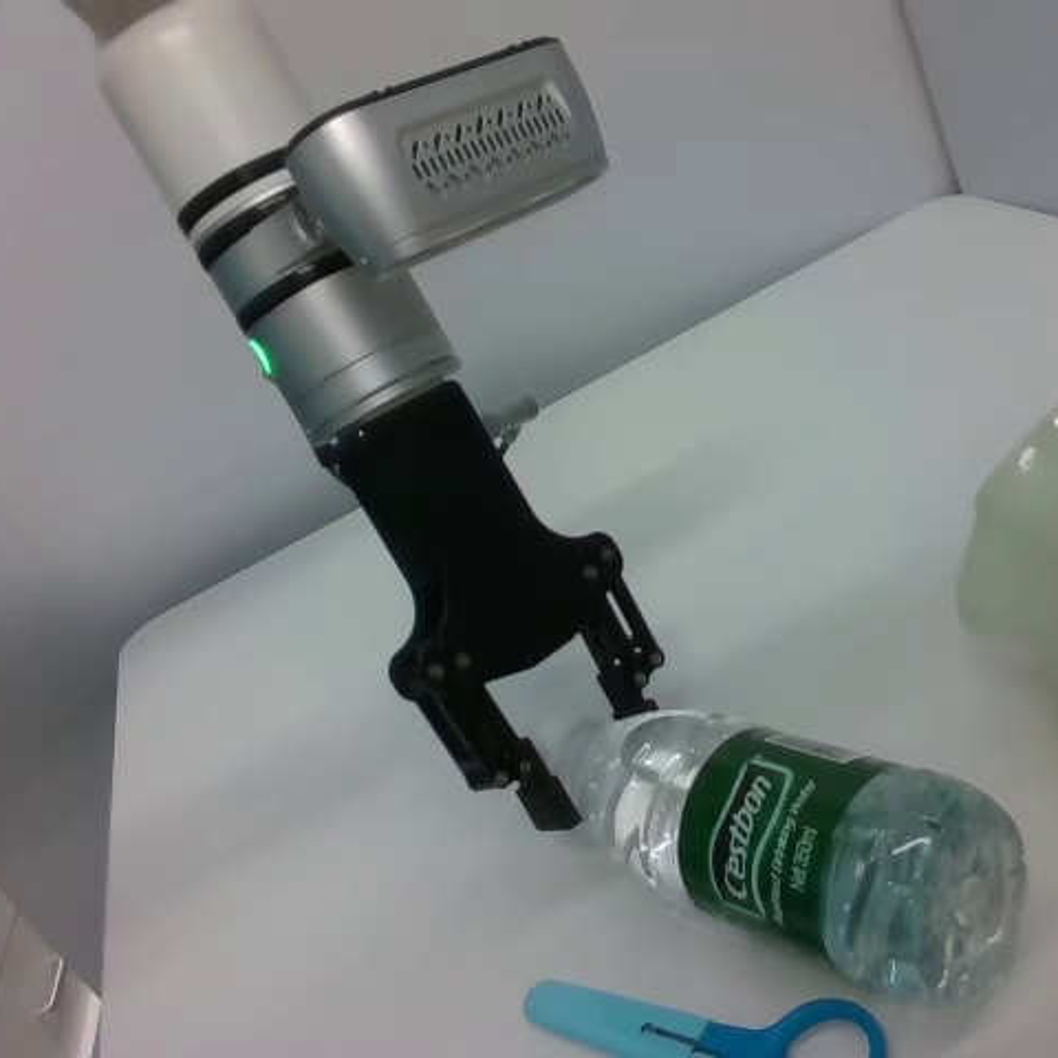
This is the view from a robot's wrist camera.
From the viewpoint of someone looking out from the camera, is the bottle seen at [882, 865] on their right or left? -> right
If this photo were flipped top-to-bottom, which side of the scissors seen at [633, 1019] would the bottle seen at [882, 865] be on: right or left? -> right
